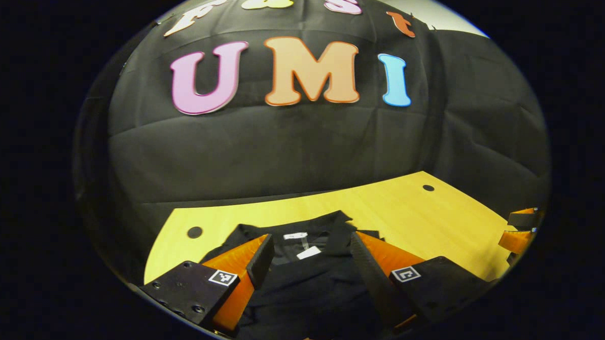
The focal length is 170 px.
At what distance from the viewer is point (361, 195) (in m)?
0.520

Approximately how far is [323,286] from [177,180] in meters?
0.600

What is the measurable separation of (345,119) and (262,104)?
0.281 meters

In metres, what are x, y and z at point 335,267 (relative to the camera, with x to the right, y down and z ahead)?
(0.061, 0.213, 0.252)

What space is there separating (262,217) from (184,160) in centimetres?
36.1

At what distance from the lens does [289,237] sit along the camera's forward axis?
13.73 inches

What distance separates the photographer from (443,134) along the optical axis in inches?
22.23

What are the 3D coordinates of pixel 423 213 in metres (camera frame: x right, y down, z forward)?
(0.371, 0.155, 0.378)

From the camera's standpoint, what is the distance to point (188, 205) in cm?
50.5

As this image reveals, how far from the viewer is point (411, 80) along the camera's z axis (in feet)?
1.534

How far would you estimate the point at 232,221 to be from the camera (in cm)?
40.6

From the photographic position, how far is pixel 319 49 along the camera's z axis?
15.47 inches

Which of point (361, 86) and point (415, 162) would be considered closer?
point (361, 86)

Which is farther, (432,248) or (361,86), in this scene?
(361,86)

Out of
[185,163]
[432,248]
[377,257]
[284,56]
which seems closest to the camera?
[377,257]

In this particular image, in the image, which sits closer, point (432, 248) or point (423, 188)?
point (432, 248)

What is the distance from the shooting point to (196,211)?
0.441m

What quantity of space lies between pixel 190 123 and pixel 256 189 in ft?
1.157

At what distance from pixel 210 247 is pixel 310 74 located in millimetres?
624

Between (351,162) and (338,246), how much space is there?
36.8 centimetres

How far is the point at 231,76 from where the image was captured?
0.396m

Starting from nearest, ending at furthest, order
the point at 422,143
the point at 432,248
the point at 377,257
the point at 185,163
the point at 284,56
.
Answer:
the point at 377,257
the point at 432,248
the point at 284,56
the point at 185,163
the point at 422,143

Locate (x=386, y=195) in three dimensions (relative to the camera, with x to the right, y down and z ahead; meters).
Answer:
(0.292, 0.103, 0.504)
